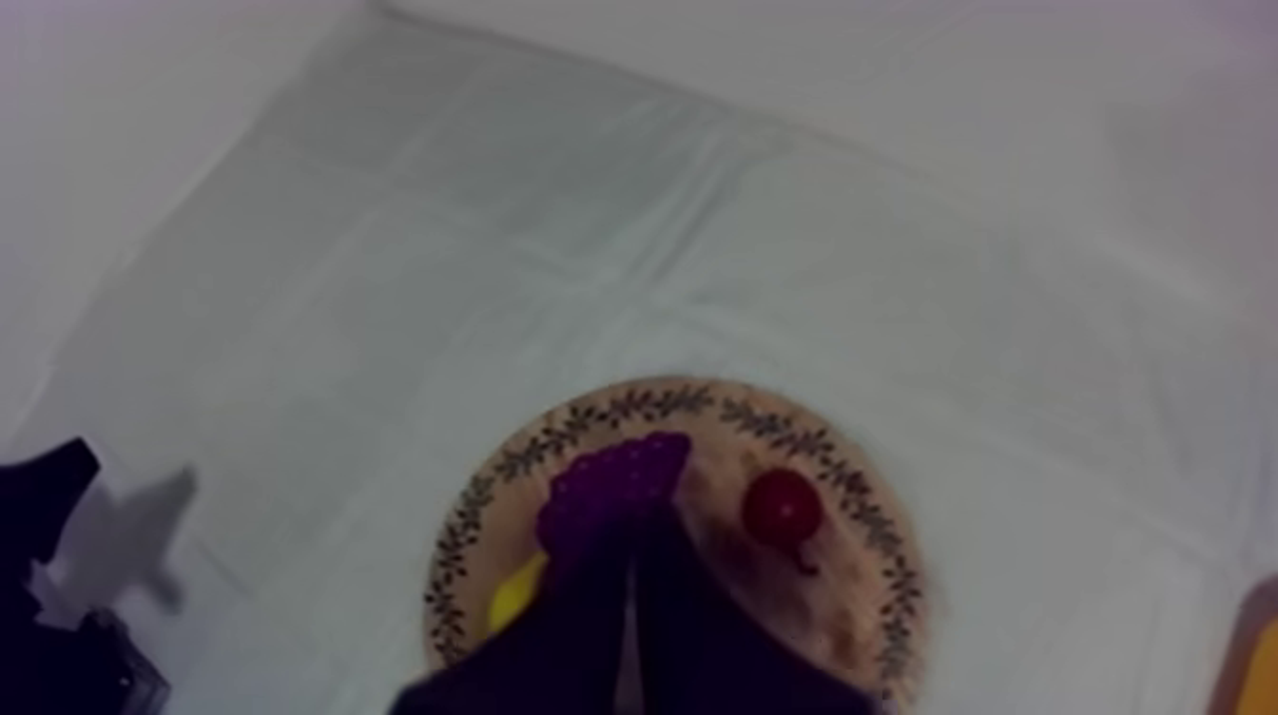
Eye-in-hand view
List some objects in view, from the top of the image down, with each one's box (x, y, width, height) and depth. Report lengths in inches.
round patterned plate: [426, 378, 500, 333]; 16.1 in
red toy cherry: [742, 468, 81, 106]; 16.1 in
yellow object: [487, 551, 61, 84]; 16.8 in

